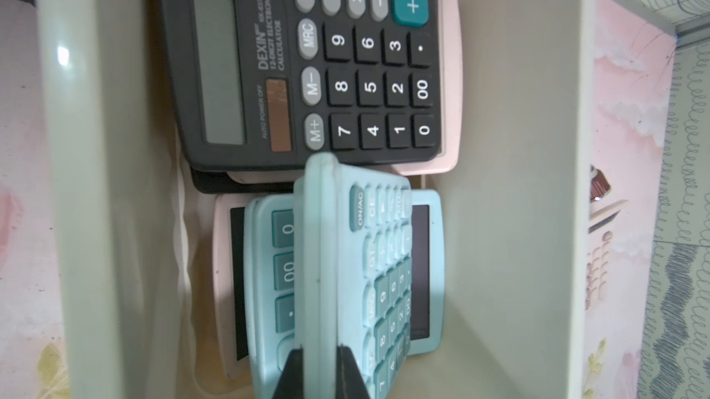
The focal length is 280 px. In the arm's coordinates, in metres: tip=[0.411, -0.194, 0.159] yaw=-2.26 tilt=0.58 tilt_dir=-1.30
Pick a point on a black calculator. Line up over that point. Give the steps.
Black calculator: at (303, 54)
Going straight down, the gripper lands at: (282, 309)
Gap right in the image ≈ 0.006 m
Gap up in the image ≈ 0.119 m
Image right, in the arm's axes = (cos(yaw), sin(yaw)) = (cos(-2.26), sin(-2.26)) = (-0.636, -0.772)
Image up, in the arm's axes = (-sin(yaw), cos(yaw)) = (0.772, -0.636)
Move = gap right × image right + gap up × image up = 0.006 × (-0.636, -0.772) + 0.119 × (0.772, -0.636) = (0.088, -0.080) m
Goal = tip + move = (0.411, -0.194) + (0.088, -0.080) = (0.499, -0.274) m
Length of the move = √(0.088² + (-0.080)²) = 0.119 m
Lined up before the move (within 0.02 m)? 0.119 ≥ 0.02, so no
